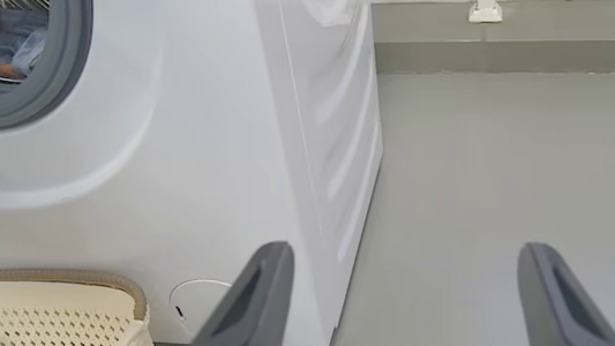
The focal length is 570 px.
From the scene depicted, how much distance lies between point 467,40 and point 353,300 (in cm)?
63.5

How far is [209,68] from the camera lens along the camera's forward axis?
16.49 inches

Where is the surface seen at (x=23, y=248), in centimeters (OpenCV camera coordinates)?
(-27.3, 7.4, 58.8)

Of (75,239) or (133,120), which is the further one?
(75,239)

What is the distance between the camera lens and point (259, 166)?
45.9 centimetres

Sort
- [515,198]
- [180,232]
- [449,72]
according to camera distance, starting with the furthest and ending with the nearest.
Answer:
[449,72] > [515,198] > [180,232]

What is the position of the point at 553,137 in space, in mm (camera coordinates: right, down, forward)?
(400, -56, 870)

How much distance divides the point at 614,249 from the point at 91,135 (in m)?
0.584

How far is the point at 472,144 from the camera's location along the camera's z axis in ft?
2.922

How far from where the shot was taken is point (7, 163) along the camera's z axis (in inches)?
21.56

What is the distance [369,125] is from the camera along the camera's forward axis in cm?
77.8

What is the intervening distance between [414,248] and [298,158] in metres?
0.296

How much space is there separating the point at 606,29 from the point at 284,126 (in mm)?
889

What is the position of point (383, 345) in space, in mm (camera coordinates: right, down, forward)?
(83, 185, 597)

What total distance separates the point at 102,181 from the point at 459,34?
0.802m

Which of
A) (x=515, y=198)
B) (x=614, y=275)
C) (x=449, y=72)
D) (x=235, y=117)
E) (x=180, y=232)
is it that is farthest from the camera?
(x=449, y=72)

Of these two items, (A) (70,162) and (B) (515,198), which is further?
(B) (515,198)

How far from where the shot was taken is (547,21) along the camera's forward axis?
1.112 metres

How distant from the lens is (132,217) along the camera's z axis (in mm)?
526

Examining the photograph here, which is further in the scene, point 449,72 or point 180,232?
point 449,72

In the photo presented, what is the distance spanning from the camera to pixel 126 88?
0.465 m

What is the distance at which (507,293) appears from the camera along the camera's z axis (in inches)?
24.39

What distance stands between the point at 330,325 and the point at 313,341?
0.099 ft
